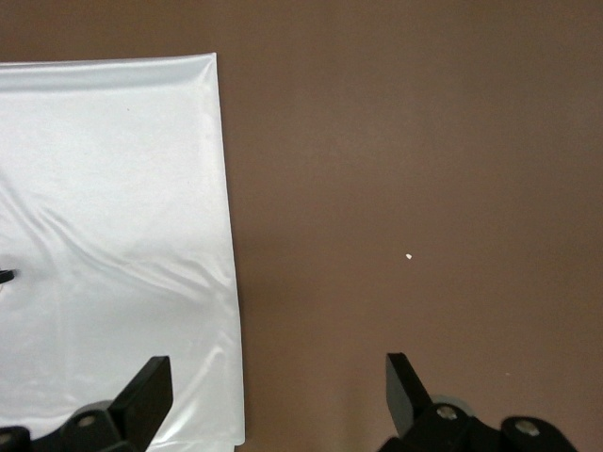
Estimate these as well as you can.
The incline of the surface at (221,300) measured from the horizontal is 1 degree.
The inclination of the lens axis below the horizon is 83 degrees.
